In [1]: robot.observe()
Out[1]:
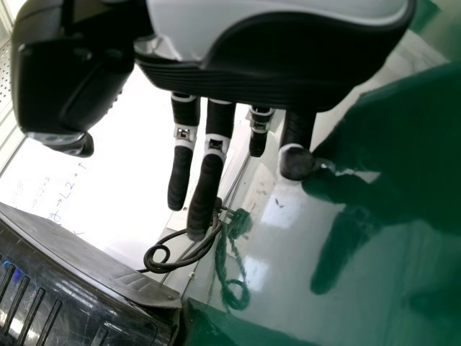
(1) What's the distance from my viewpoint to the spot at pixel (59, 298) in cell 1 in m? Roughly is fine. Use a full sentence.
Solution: Along the camera's viewing axis, the spot at pixel (59, 298) in cell 1 is 0.07 metres out.
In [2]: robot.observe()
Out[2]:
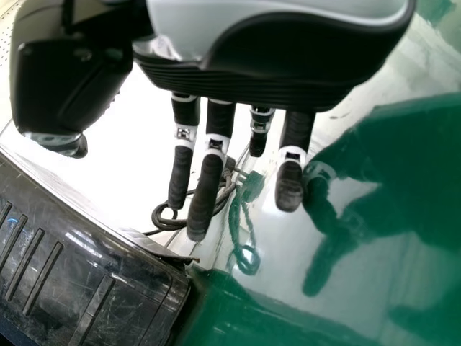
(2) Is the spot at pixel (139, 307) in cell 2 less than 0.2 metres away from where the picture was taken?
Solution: Yes.
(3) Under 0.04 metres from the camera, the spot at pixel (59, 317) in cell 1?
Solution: No.
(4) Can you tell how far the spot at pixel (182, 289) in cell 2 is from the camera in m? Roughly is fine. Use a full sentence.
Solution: The range from the camera to the spot at pixel (182, 289) in cell 2 is 0.08 metres.
